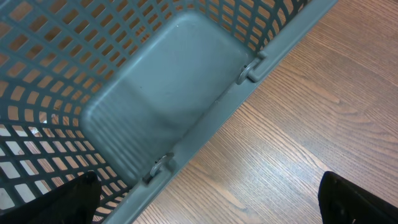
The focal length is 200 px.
The lateral move that lines the hand up with the basket at (156,93) is 0.095 m to the left.
The gripper's remaining advance to be level with the basket at (156,93) is 0.339 m.
